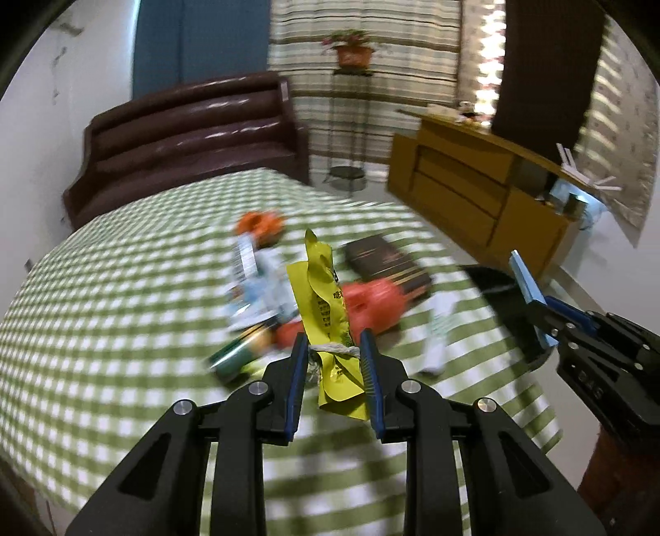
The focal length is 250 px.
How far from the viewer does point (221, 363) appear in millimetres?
157

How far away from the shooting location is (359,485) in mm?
119

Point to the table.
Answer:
(103, 289)

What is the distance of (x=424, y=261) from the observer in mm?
282

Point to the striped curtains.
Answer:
(402, 58)

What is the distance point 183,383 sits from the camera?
163mm

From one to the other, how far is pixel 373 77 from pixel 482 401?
220.9 centimetres

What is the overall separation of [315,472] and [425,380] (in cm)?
10.6

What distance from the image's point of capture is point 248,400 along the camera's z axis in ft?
0.230

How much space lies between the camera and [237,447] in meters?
0.051

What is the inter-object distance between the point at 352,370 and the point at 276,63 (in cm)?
245.6

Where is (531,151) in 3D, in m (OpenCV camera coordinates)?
(1.139, -0.728, 0.990)

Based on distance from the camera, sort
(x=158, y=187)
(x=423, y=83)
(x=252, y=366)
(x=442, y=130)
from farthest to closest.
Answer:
(x=423, y=83)
(x=158, y=187)
(x=442, y=130)
(x=252, y=366)

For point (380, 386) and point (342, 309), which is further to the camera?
point (342, 309)

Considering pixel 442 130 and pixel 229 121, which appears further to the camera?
pixel 229 121

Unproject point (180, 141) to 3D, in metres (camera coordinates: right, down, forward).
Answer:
(-1.178, -1.043, 1.478)

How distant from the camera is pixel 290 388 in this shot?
0.080m

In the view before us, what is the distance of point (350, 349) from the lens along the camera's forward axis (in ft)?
0.374

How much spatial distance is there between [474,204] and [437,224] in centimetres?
34.3
